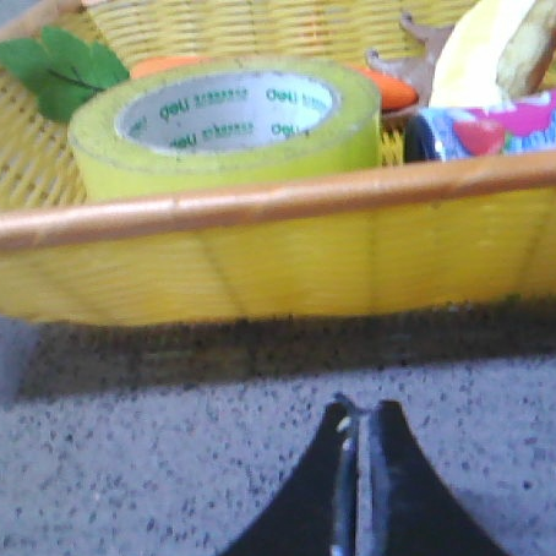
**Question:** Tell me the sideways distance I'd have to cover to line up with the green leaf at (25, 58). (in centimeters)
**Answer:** left by 15.3 centimeters

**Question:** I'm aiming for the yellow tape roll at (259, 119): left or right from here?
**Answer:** left

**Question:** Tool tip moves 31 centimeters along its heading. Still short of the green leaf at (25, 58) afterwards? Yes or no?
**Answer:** no

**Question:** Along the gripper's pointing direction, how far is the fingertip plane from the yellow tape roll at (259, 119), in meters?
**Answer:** 0.174 meters

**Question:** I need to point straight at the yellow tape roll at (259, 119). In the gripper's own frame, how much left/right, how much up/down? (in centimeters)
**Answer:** left by 4.1 centimeters, then up by 4.5 centimeters

